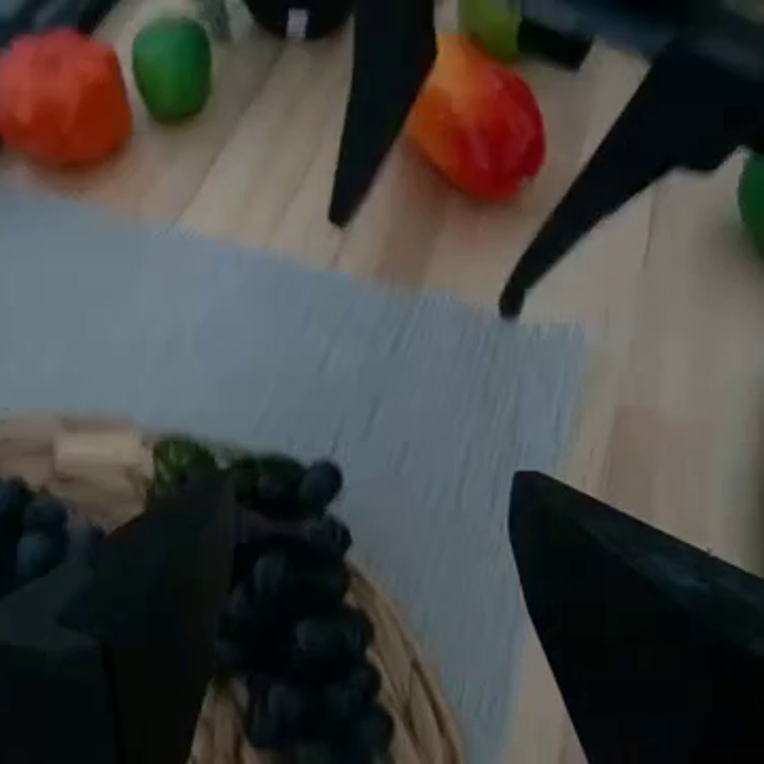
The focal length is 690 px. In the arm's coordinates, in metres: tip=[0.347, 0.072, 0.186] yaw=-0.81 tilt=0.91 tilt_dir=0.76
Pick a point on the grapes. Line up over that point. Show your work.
Grapes: at (274, 574)
Where the gripper would land: (353, 677)
Gap right in the image ≈ -0.027 m
Gap up in the image ≈ 0.028 m
Image right, in the arm's axes = (cos(yaw), sin(yaw)) = (cos(-0.81), sin(-0.81)) = (0.689, -0.724)
Image up, in the arm's axes = (-sin(yaw), cos(yaw)) = (0.724, 0.689)
Move = gap right × image right + gap up × image up = -0.027 × (0.689, -0.724) + 0.028 × (0.724, 0.689) = (0.002, 0.039) m
New position = tip + move = (0.347, 0.072) + (0.002, 0.039) = (0.349, 0.111) m
Distance to move = √(0.002² + 0.039²) = 0.039 m
Lined up to begin with (within 0.02 m)? 0.039 ≥ 0.02, so no
